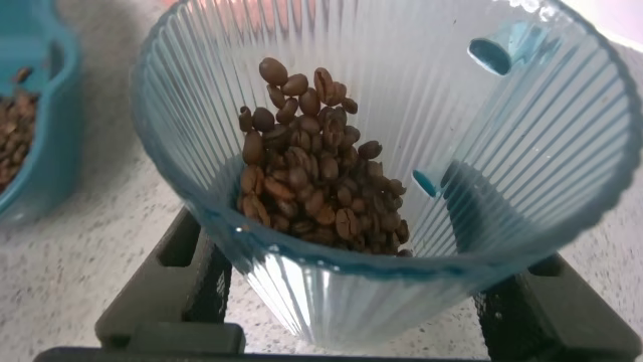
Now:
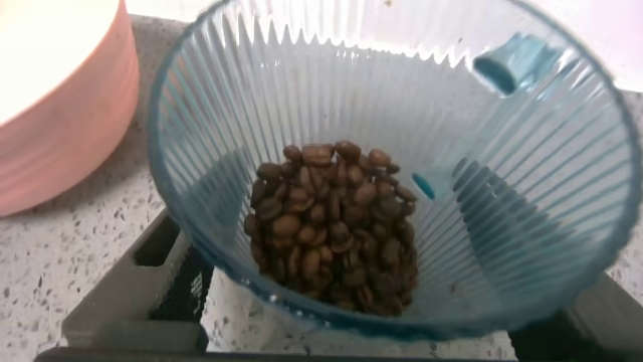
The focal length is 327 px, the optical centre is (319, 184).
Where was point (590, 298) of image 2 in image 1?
on the gripper
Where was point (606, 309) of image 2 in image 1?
on the gripper
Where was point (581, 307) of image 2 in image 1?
on the gripper
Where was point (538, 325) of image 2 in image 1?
on the gripper
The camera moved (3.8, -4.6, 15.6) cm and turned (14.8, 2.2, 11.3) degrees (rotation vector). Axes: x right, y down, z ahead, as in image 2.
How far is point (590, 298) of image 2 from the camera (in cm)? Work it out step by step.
Match in image 1: it moves with the camera, so can't triangulate
Depth ≈ 7.2 cm
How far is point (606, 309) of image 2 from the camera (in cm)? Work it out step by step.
Match in image 1: it moves with the camera, so can't triangulate
Depth ≈ 7.0 cm
